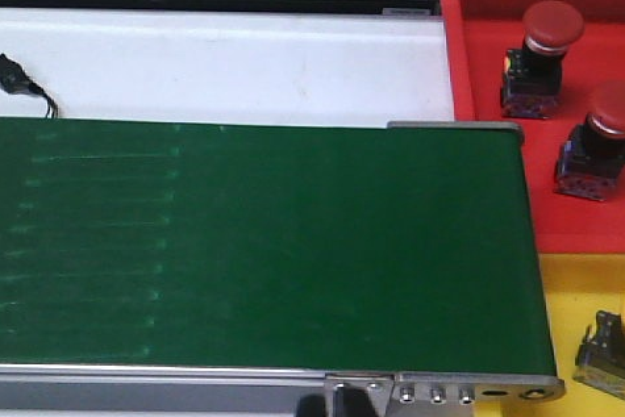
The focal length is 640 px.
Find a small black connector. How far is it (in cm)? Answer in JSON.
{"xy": [4, 71], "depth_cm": 46.3}
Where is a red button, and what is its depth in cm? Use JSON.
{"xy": [553, 24], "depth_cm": 40.1}
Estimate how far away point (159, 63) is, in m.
0.486
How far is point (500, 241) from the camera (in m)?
0.338
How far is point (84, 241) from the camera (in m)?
0.333
